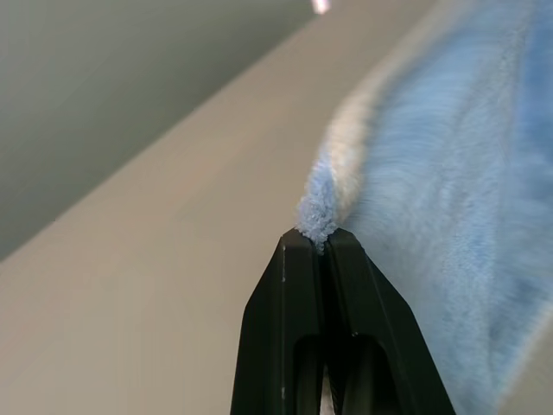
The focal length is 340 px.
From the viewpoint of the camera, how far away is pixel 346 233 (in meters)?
0.087

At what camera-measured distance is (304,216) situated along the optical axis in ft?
0.285

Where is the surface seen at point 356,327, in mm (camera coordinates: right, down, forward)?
(14, 22, 62)

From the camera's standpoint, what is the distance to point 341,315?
0.064 m

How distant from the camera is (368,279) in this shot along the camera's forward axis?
0.070 meters

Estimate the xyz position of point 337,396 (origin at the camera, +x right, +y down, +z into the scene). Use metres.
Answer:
(0.012, 0.039, 0.069)

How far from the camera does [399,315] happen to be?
0.065 m

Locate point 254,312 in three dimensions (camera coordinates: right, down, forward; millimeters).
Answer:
(-4, 20, 66)

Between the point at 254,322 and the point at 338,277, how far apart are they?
20mm

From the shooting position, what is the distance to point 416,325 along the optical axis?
64mm

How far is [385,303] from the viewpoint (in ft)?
0.218

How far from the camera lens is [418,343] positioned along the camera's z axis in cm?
6.1

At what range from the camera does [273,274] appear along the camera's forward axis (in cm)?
7.3
